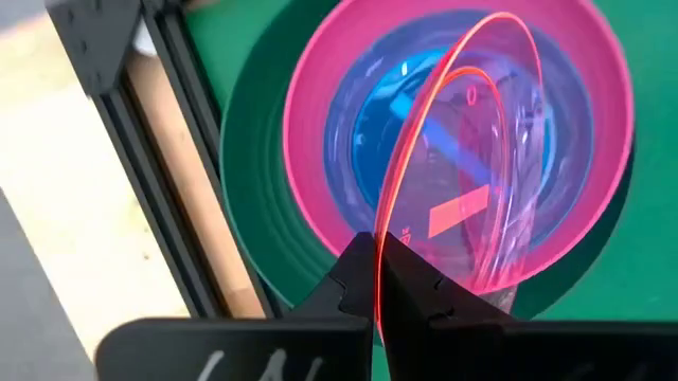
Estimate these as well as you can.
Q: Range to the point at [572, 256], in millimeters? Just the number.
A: 217
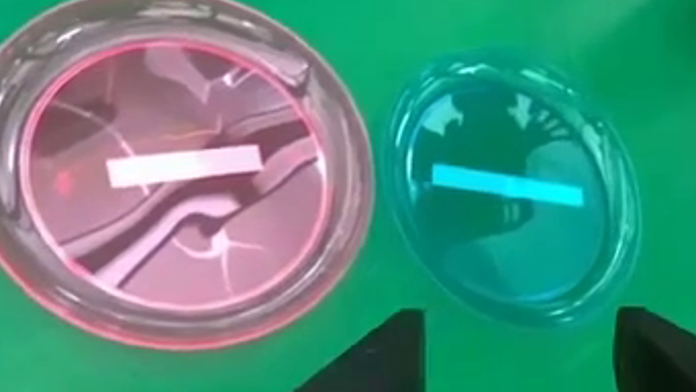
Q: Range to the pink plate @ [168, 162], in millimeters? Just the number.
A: 292
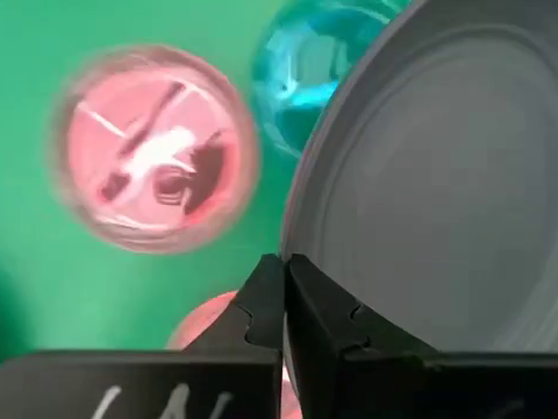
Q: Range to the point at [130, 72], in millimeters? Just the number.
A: 284
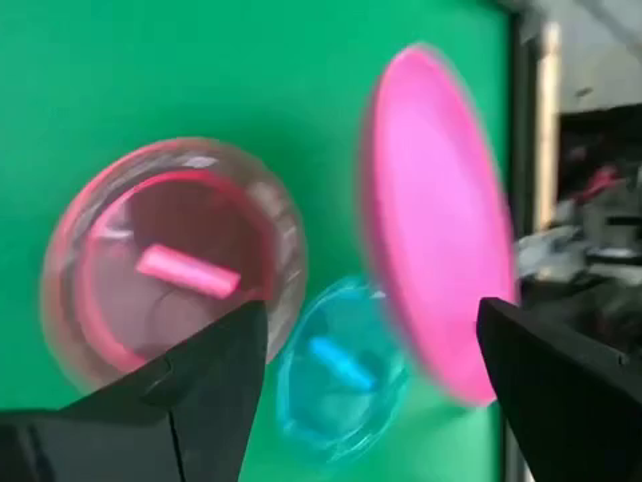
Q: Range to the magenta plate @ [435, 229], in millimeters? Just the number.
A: 257
